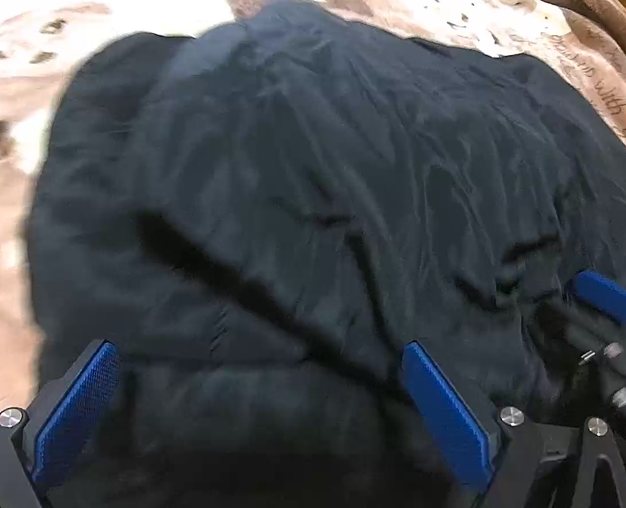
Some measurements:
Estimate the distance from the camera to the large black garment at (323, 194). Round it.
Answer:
14 centimetres.
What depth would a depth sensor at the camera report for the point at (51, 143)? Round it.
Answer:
13 centimetres, roughly.
